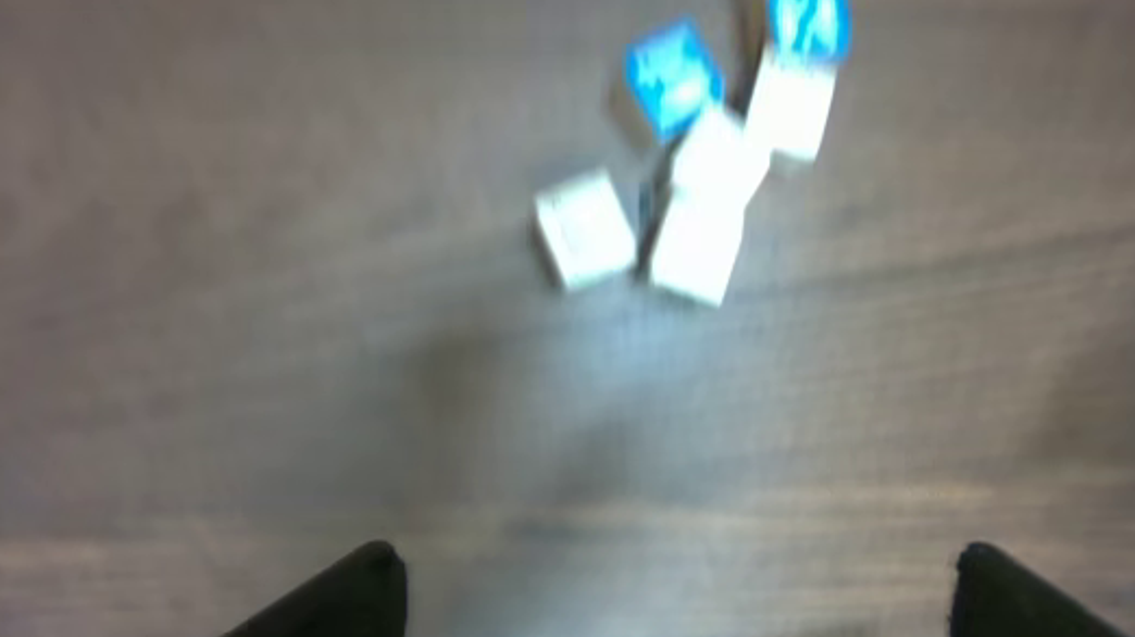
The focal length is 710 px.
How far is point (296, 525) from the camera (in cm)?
26.5
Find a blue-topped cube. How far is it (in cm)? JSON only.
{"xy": [672, 70], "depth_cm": 25.9}
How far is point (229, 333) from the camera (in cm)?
26.1
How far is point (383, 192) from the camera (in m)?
0.271
